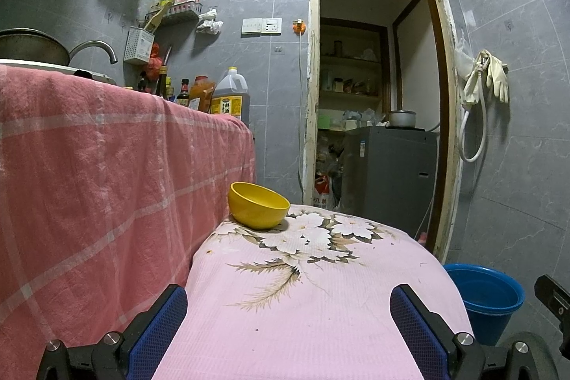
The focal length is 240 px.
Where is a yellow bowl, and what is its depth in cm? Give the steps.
Position in the image: (257, 206)
Opposite edges: (228, 195), (283, 218)
Size in the image = sqrt((283 - 228)^2 + (218 - 195)^2) = 60 px
Actual size: about 12.2 cm
Distance = focal length * actual size / size in the image = 240 * 12.2 / 60 = 48.8 cm
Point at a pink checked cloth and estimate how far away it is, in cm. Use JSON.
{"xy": [99, 187], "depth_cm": 16.1}
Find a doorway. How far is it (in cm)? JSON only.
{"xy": [382, 49], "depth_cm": 180.4}
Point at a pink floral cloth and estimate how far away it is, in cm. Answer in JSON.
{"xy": [287, 352], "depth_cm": 20.8}
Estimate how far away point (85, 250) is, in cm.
14.7
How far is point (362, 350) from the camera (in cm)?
21.0
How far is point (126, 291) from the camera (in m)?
0.215
